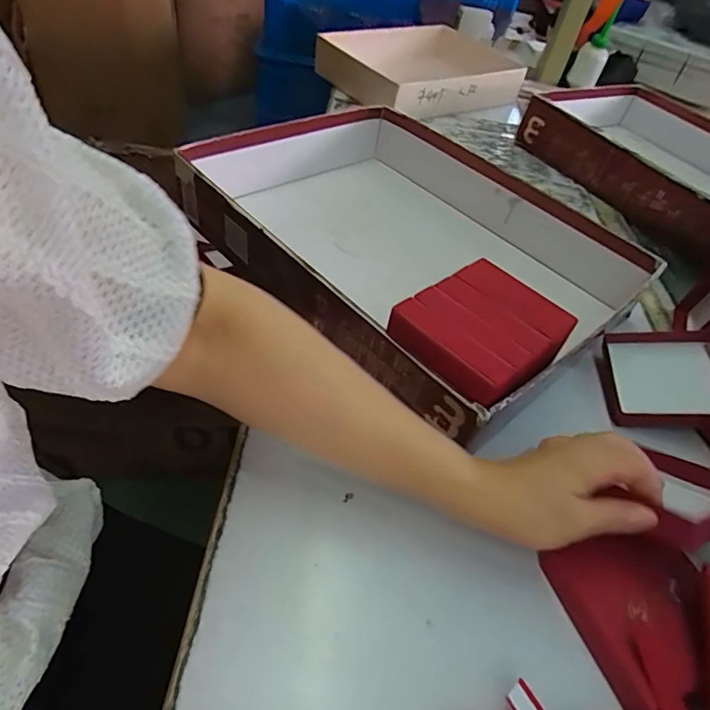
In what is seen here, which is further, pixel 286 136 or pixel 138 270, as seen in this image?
pixel 286 136

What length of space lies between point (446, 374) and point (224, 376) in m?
0.141

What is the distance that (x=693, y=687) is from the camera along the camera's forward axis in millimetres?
276

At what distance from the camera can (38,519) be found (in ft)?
0.882

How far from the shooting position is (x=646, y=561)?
316mm

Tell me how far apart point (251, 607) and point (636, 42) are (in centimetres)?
122.7

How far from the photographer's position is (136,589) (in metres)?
0.457

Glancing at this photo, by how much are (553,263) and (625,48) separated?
2.544ft

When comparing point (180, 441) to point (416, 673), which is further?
point (180, 441)

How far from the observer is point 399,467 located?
29.5 cm

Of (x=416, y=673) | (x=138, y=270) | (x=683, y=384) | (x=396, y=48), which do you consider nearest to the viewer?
(x=138, y=270)

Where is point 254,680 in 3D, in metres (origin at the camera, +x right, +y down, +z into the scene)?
(-0.054, 0.177, 0.267)

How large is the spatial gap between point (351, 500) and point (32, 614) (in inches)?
7.91

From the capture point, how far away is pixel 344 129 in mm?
590

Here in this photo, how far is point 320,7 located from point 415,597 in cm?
196.6

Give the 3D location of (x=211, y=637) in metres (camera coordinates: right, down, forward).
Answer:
(-0.080, 0.159, 0.276)

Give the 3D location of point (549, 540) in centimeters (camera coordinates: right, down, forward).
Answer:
(10.9, 10.4, 27.6)

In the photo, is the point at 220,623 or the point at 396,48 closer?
the point at 220,623

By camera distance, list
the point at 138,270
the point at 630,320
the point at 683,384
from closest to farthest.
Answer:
the point at 138,270 → the point at 683,384 → the point at 630,320

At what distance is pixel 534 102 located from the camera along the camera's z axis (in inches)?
30.66

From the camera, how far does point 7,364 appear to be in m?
0.214

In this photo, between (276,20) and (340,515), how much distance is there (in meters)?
1.909

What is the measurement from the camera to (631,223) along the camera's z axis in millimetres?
671
